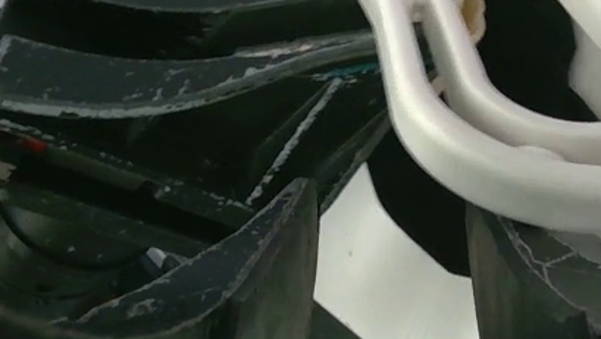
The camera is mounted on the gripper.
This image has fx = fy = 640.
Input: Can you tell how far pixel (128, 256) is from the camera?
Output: 21.7 centimeters
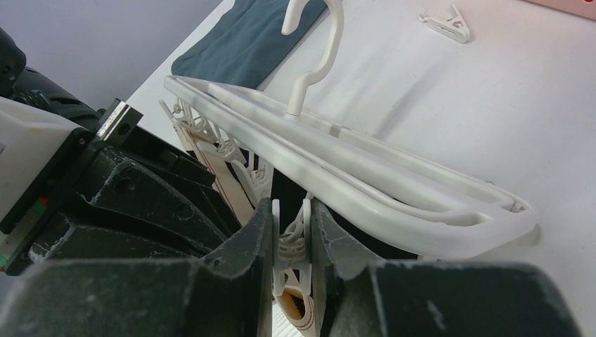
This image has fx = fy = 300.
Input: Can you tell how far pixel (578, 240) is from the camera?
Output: 21.3 centimeters
